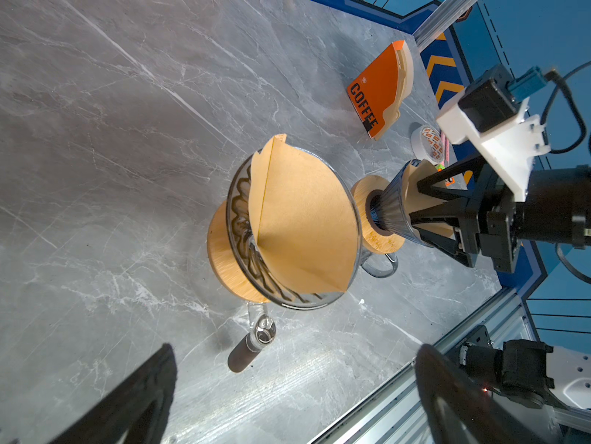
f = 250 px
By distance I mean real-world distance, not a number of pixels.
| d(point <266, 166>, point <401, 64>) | 44.4 centimetres |
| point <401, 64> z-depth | 46.3 centimetres |
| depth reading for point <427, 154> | 57.0 centimetres |
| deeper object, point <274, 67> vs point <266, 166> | point <274, 67> |
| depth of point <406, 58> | 46.2 centimetres |
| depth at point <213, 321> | 30.5 centimetres |
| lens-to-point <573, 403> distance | 34.7 centimetres |
